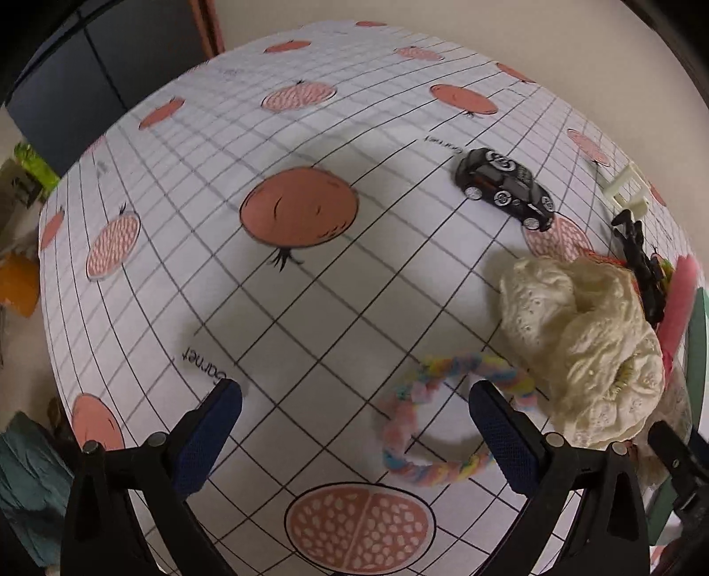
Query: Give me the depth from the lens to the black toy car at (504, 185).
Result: Approx. 13.1 cm
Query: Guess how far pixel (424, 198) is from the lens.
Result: Approx. 15.2 cm
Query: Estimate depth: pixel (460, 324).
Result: Approx. 12.8 cm
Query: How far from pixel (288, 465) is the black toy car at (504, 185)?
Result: Approx. 18.9 cm
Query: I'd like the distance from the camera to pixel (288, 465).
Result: Approx. 10.7 cm
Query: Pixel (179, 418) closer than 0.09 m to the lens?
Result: Nope
